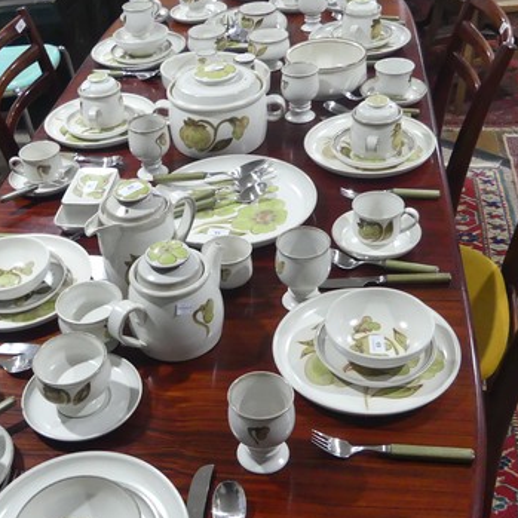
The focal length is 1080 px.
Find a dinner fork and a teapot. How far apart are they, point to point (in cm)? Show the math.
Dinner fork: pixel (392, 450), depth ≈ 130.8 cm
Teapot: pixel (171, 303), depth ≈ 140.1 cm
Offset in the image plane ≈ 32.0 cm
Depth offset = 140.1 − 130.8 = 9.3 cm
Distance = √(offset in the image plane² + depth offset²) = √(32.0² + 9.3²) = 33.3 cm
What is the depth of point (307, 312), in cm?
150.3
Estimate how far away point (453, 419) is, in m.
1.343
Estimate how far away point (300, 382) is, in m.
1.410
